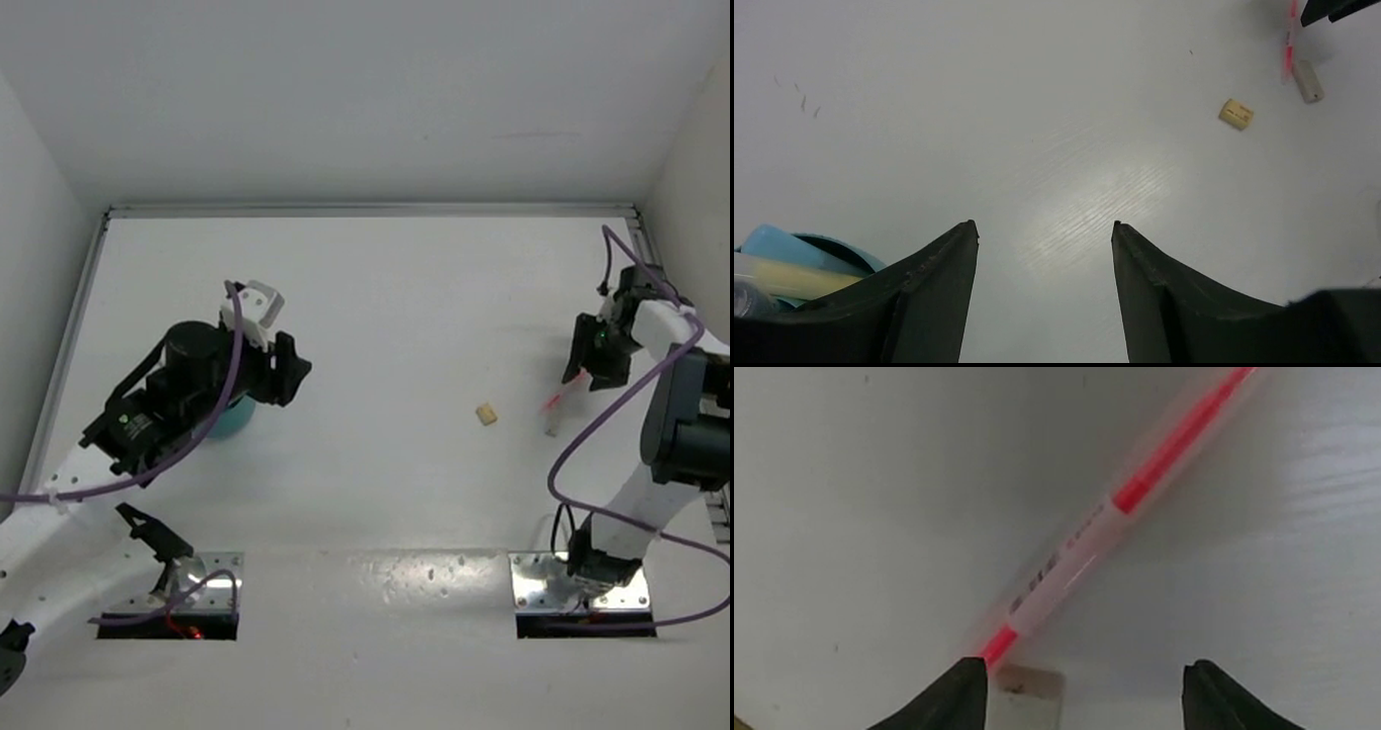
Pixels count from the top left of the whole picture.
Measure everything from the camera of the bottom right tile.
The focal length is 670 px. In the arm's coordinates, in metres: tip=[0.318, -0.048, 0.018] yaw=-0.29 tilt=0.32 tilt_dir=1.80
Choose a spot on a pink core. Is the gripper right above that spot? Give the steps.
Pink core: pixel (1125, 486)
Where the gripper would land: (1104, 582)
Gap right in the picture ≈ 0.006 m
Gap up in the picture ≈ 0.030 m
Picture right, in the arm's axes = (cos(yaw), sin(yaw)) = (cos(-0.29), sin(-0.29)) = (0.958, -0.286)
Picture up, in the arm's axes = (-sin(yaw), cos(yaw)) = (0.286, 0.958)
Move = gap right × picture right + gap up × picture up = 0.006 × (0.958, -0.286) + 0.030 × (0.286, 0.958) = (0.014, 0.027) m
Target = tip + move = (0.318, -0.048) + (0.014, 0.027) = (0.332, -0.021) m
Length of the move = √(0.014² + 0.027²) = 0.030 m
Lined up (within 0.02 m)? 0.030 ≥ 0.02, so no
